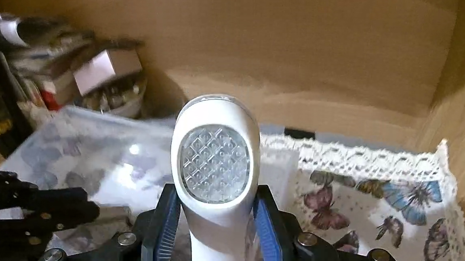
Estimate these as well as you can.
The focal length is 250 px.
In reality, the round patterned lens at x=215, y=171 is 0.028 m wide.
Of the two, the round patterned lens at x=215, y=171 and the butterfly-print cloth at x=383, y=203, the farther is the butterfly-print cloth.
In the real scene, the round patterned lens at x=215, y=171 and the butterfly-print cloth at x=383, y=203 are separated by 0.227 m, point to point.
